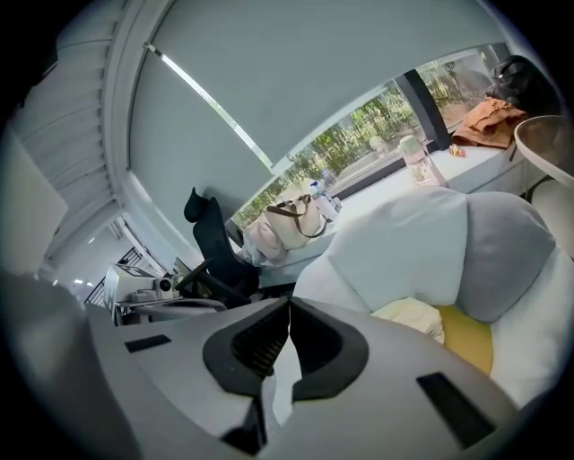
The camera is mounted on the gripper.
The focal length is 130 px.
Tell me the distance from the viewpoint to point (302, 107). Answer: About 19.1 inches from the camera.
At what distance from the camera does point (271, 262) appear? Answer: Roughly 31.8 inches.
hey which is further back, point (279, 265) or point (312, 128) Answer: Point (279, 265) is the more distant one.
